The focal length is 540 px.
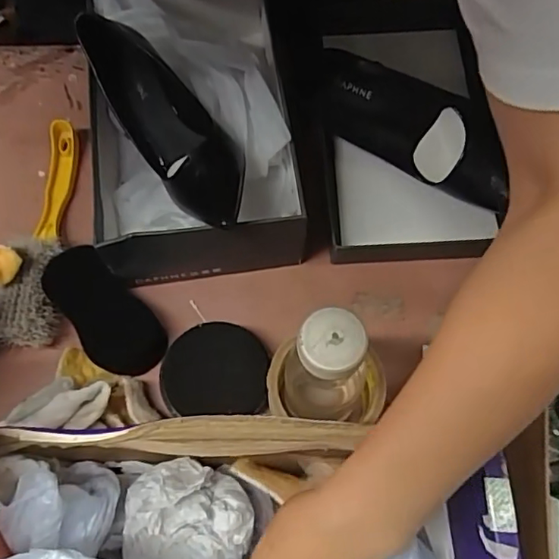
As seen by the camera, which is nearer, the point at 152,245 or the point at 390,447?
the point at 390,447

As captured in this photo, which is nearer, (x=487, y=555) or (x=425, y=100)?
(x=487, y=555)

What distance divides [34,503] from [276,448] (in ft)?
0.45

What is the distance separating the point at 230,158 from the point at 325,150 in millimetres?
126

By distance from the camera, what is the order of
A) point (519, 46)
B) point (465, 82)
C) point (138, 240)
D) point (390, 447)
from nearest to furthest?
point (519, 46), point (390, 447), point (138, 240), point (465, 82)

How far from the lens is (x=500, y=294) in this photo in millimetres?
261

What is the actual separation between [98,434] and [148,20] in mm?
402

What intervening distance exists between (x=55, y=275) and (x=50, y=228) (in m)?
0.07

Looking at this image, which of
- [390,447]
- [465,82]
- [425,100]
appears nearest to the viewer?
[390,447]

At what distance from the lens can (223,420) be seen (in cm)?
33.1

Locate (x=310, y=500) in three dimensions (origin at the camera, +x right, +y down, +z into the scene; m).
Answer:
(0.018, 0.126, 0.306)

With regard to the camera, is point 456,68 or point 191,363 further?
point 456,68

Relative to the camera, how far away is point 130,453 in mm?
379

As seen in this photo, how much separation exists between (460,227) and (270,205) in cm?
19.3

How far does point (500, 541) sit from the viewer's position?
0.965ft

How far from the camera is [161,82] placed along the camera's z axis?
19.70 inches

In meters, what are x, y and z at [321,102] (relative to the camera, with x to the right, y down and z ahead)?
(0.040, -0.172, 0.530)

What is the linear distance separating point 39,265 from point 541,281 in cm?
41.3

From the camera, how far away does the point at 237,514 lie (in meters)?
0.34

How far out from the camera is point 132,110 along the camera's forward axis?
1.643 feet

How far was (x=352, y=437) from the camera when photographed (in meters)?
0.32

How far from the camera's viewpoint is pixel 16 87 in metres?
0.60

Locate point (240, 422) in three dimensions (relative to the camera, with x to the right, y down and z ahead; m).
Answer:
(-0.024, 0.088, 0.331)
